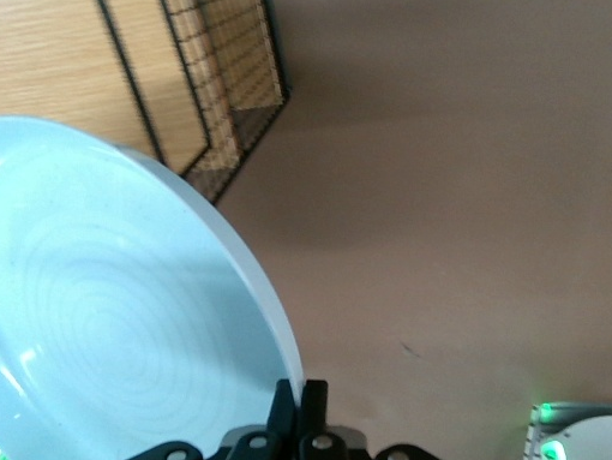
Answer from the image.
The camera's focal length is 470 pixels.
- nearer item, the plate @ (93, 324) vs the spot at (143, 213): spot at (143, 213)
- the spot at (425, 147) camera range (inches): 17.9
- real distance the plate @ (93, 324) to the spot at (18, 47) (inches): 8.2
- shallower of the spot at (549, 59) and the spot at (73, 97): spot at (73, 97)
